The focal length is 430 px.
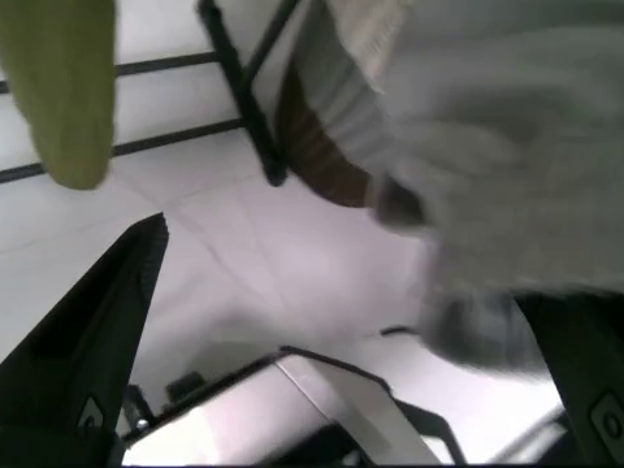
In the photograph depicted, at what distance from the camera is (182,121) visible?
2.528 feet

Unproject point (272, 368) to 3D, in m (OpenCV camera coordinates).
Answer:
(-0.049, 0.165, 0.510)

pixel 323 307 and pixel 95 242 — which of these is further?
pixel 323 307

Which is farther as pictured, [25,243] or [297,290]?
[297,290]

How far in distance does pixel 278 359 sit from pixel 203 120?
490 mm

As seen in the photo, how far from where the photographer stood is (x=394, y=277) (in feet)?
3.006

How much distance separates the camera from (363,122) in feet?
2.042

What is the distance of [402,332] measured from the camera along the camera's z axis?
88.9 centimetres

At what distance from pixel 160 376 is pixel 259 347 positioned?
17.4 centimetres

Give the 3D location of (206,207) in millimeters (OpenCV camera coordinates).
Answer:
(-195, -48, 763)

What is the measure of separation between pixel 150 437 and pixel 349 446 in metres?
0.238

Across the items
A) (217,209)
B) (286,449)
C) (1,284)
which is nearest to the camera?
(286,449)

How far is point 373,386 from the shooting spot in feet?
1.812

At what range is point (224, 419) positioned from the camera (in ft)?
1.551

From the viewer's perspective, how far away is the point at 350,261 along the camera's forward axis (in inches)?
34.36

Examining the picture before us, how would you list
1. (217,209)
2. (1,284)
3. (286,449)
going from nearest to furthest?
(286,449) < (1,284) < (217,209)

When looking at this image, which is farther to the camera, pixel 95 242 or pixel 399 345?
pixel 399 345

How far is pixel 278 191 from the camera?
2.731 ft

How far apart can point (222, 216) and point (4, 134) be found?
370 mm

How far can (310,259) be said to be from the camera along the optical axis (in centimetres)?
83.2

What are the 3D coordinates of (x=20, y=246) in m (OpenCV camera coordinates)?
(-0.448, 0.019, 0.621)

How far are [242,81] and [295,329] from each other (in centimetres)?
48.0

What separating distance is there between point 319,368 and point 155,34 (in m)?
0.672
